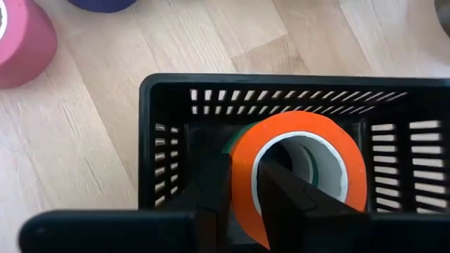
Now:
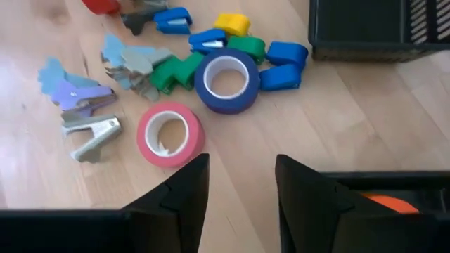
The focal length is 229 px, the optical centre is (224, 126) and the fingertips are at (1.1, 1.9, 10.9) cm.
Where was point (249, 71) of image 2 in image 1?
out of view
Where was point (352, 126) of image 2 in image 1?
[270, 41]
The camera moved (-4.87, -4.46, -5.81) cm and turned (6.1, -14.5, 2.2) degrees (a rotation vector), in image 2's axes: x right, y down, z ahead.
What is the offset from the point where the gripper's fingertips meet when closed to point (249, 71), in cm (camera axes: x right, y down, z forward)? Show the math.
Same point in image 1: out of view, so can't triangulate
Estimated depth ≈ 21.0 cm
Right of the camera = (x - centre x) × depth / focal length = (249 - 224) × 21.0 / 229 = 2.3 cm
Down from the camera = (y - centre y) × depth / focal length = (71 - 126) × 21.0 / 229 = -5.0 cm
From the fingertips = (right, down, depth) - fingertips = (2.3, -5.0, 21.0) - (1.1, 1.9, 10.9) = (1.2, -6.9, 10.1) cm
Between the fingers? no
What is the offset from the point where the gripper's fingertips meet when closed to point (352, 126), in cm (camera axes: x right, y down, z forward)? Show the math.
Same point in image 1: (270, 41)
Lens distortion: small
With the camera's turn undone = (270, 41) rotated by (-6.1, 14.5, -2.2) degrees = (329, 59)
Disparity in y = 59 - 126 = -67 px
Pixels from centre = 59 - 126 = -67 px
Depth = (focal length × move down - pixels from centre × move ahead) / disparity = (229 × (-4.46) - (-67) × (-5.81)) / (-67) = (-1021.34 - 389.27) / (-67) = -1410.61 / (-67) = 21.1 cm
Right of the camera ≈ 12.0 cm
Down from the camera ≈ 0.0 cm
From the fingertips = (right, down, depth) - fingertips = (12.0, 0.0, 21.1) - (1.1, 1.9, 10.9) = (10.9, -1.9, 10.2) cm
Between the fingers? no
